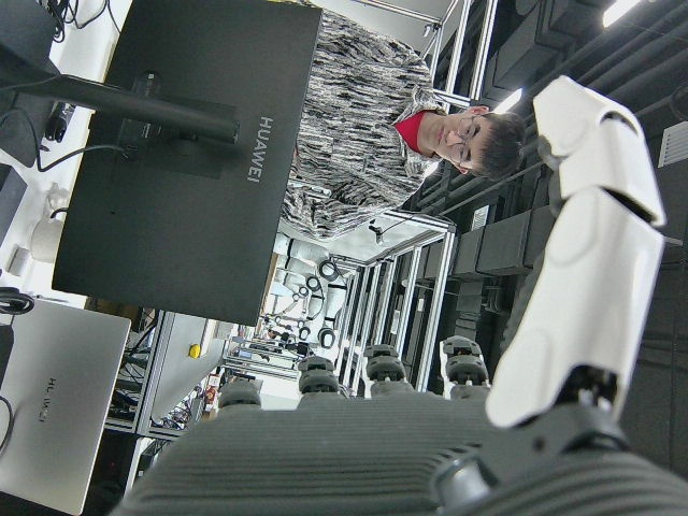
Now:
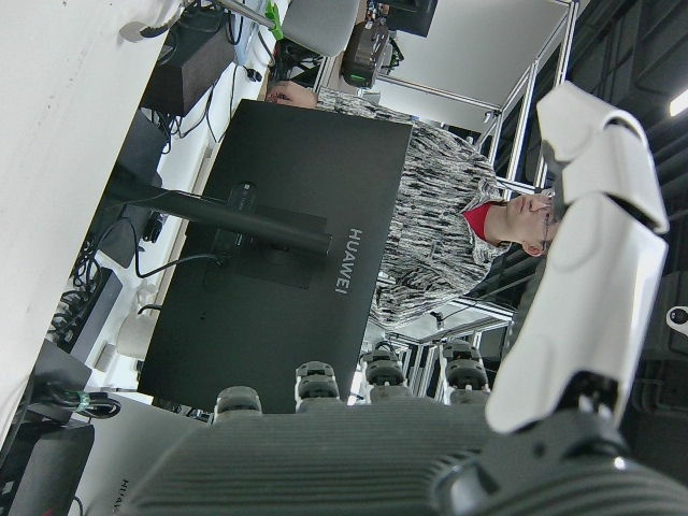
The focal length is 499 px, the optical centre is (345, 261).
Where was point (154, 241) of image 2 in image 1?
[59, 140]
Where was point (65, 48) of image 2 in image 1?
out of view
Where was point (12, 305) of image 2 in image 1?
out of view
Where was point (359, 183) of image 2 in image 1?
[269, 70]
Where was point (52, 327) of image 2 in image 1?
out of view
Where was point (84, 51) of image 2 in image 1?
out of view
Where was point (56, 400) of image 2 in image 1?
out of view
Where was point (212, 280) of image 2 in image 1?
[120, 173]
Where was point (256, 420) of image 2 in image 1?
on the gripper
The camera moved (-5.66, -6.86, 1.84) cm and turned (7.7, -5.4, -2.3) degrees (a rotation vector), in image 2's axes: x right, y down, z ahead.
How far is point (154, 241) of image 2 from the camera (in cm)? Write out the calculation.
Match in image 1: (59, 140)
Lens distortion: small
With the camera's turn undone = (59, 140) rotated by (-7.7, 5.4, 2.3) degrees = (128, 203)
Disparity in y = 203 − 241 = -38 px
Pixels from centre = 203 − 261 = -58 px
Depth = (focal length × move down − pixels from centre × move ahead) / disparity = (499 × (-6.86) − (-58) × 1.84) / (-38) = (-3423.14 − (-106.72)) / (-38) = -3316.42 / (-38) = 87.3 cm
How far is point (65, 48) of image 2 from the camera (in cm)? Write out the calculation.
Match in image 1: out of view, so can't triangulate
Depth ≈ 44.2 cm
